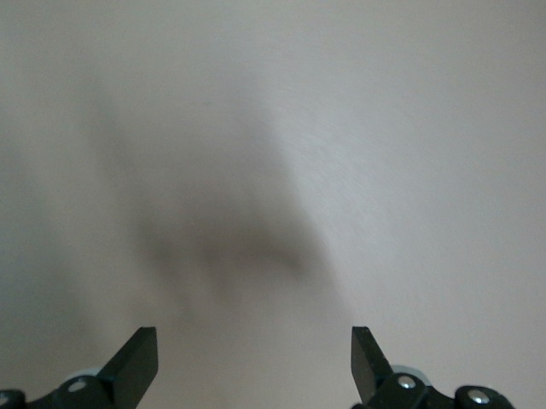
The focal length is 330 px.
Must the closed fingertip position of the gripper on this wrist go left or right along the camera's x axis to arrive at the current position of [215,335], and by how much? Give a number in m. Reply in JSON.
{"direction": "left", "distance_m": 0.031}

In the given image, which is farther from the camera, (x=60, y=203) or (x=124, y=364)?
(x=60, y=203)

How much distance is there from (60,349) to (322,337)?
0.18m

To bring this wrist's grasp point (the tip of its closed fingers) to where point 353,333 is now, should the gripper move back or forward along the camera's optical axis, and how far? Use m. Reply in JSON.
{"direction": "back", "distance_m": 0.022}

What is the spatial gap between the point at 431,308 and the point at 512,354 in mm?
65

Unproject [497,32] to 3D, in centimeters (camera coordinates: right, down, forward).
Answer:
(14.1, -11.1, 20.8)

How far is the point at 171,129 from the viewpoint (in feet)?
0.70

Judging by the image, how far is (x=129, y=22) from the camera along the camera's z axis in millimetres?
208

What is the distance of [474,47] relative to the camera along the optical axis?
20.9 centimetres

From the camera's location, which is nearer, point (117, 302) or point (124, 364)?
point (124, 364)

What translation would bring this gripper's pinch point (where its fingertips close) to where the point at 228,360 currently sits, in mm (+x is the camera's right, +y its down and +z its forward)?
(-22, 42, 61)

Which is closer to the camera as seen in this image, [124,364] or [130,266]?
[124,364]

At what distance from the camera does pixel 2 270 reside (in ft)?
0.72

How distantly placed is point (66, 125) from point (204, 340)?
169mm

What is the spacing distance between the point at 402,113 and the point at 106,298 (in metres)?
0.23

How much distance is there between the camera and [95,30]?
208 mm

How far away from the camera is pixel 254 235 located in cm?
21.9

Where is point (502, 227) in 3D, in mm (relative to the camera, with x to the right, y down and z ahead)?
(150, 13, 217)

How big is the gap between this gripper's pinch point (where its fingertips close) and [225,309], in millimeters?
63

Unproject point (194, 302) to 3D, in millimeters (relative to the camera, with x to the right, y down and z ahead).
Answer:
(-54, 63, 223)

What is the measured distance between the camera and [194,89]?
0.21m

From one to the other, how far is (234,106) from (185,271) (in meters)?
0.11

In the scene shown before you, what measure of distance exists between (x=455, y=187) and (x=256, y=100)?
142 mm

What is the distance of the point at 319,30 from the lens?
208 mm

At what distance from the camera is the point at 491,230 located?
0.713 feet
